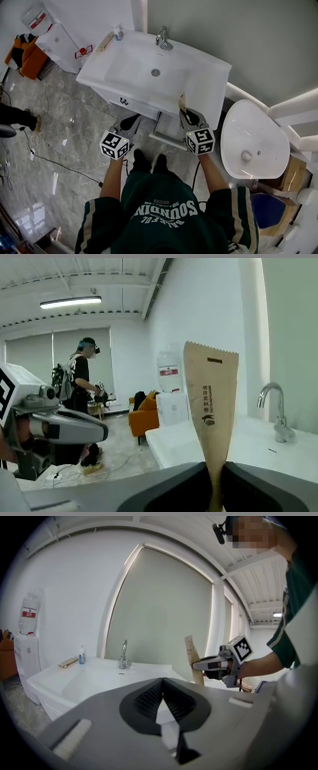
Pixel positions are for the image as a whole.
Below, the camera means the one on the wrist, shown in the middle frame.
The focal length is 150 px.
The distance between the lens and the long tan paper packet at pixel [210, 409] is 10 cm.
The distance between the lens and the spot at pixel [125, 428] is 332 cm.
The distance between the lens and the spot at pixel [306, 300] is 40 cm.
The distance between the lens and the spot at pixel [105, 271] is 233 cm.
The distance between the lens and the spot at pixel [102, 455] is 221 cm.
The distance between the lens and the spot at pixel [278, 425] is 41 cm.
